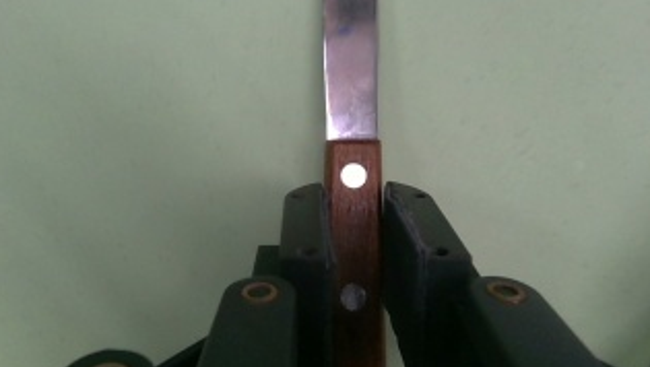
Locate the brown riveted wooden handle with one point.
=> (351, 258)
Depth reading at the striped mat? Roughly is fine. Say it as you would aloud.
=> Not in the image
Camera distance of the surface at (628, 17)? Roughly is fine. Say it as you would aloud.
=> Five inches
